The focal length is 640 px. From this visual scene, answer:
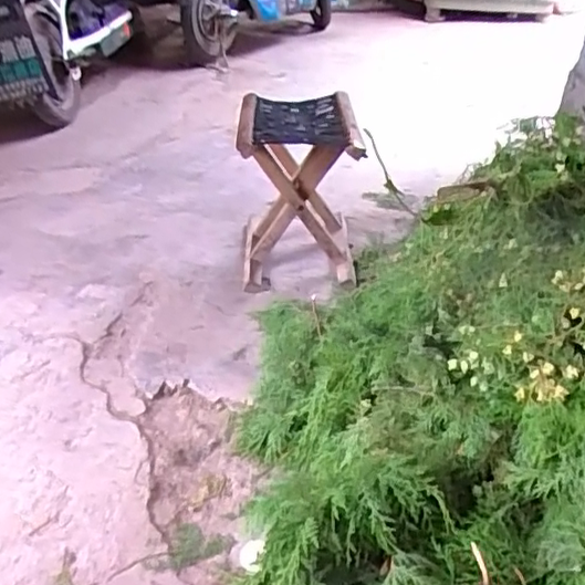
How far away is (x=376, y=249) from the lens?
148.9 centimetres

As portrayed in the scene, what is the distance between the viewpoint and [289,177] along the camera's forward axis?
132.4 centimetres

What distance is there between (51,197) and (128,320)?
0.61 m

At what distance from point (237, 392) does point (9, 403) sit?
15.23 inches

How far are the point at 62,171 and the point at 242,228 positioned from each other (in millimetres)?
626

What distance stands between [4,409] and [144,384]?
0.23m

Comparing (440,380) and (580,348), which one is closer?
(580,348)

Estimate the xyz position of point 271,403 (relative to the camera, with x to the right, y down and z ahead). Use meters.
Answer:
(-0.035, 0.187, 1.079)

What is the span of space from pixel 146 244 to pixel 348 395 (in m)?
0.94

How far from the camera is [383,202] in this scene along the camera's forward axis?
1.64 metres

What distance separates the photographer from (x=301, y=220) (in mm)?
1390

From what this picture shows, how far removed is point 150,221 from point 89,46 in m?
0.74

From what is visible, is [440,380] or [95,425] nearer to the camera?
[440,380]

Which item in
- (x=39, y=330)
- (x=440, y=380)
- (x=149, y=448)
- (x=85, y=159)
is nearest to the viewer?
(x=440, y=380)

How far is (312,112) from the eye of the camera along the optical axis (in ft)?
4.32

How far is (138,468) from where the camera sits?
0.98 metres

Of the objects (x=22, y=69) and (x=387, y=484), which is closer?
(x=387, y=484)

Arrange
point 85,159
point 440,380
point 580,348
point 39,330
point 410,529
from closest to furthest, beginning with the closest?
point 410,529
point 580,348
point 440,380
point 39,330
point 85,159

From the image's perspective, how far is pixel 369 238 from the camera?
60.66 inches

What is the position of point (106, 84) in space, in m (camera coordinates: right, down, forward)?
(-0.662, -0.742, 2.280)

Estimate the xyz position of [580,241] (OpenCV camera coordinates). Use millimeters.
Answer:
(398, -70, 868)

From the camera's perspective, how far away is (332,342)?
1.08 metres

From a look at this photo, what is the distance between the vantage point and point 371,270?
4.530 ft
